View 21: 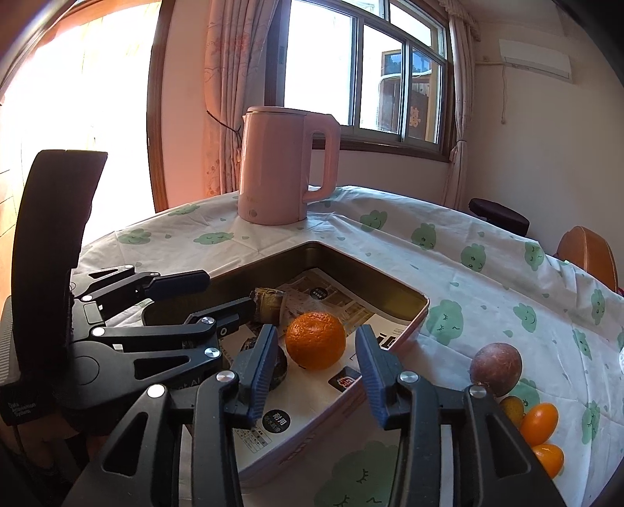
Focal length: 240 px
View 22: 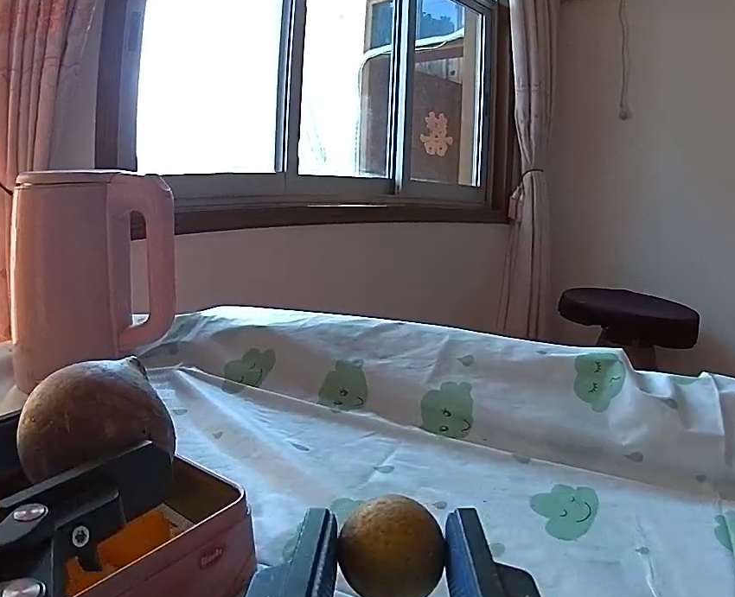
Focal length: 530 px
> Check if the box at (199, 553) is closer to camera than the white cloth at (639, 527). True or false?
true
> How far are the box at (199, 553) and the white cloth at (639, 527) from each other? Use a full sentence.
Taking depth into account, the box at (199, 553) and the white cloth at (639, 527) are 9.9 inches apart.
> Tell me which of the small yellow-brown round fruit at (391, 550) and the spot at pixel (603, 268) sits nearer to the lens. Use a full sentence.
Comparing the small yellow-brown round fruit at (391, 550) and the spot at pixel (603, 268), the smaller distance from the camera belongs to the small yellow-brown round fruit at (391, 550).
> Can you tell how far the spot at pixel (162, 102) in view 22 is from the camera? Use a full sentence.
The z-distance from the camera to the spot at pixel (162, 102) in view 22 is 50.3 inches.
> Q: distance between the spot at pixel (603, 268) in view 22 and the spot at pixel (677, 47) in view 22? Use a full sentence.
The direct distance between the spot at pixel (603, 268) in view 22 and the spot at pixel (677, 47) in view 22 works out to 46.5 inches.
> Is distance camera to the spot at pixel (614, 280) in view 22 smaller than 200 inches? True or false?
true
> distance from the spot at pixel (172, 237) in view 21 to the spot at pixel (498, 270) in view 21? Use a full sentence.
The direct distance between the spot at pixel (172, 237) in view 21 and the spot at pixel (498, 270) in view 21 works out to 21.1 inches.
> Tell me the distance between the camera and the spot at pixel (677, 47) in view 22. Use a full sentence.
The distance between the camera and the spot at pixel (677, 47) in view 22 comes out to 78.4 inches.
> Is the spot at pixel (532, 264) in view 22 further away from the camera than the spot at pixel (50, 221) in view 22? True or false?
true
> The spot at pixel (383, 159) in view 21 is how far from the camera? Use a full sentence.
The spot at pixel (383, 159) in view 21 appears at a camera distance of 57.2 inches.
